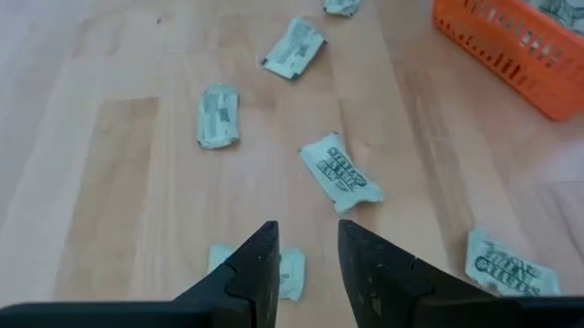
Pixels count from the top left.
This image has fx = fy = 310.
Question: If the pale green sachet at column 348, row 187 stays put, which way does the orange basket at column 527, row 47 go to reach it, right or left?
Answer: Left.

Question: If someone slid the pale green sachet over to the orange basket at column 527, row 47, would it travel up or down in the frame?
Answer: Up.

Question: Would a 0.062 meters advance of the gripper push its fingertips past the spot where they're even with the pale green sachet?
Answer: No.

